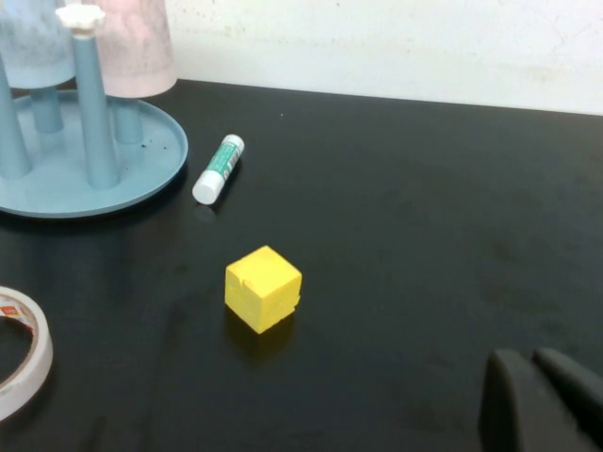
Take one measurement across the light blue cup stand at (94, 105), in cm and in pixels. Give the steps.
True span ≈ 12.1 cm
Edges: (94, 38), (94, 215)
Span in pixels = 215 - 38 = 177 px
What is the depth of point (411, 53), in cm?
58.9
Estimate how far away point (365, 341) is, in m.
0.36
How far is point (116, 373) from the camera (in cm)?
32.0
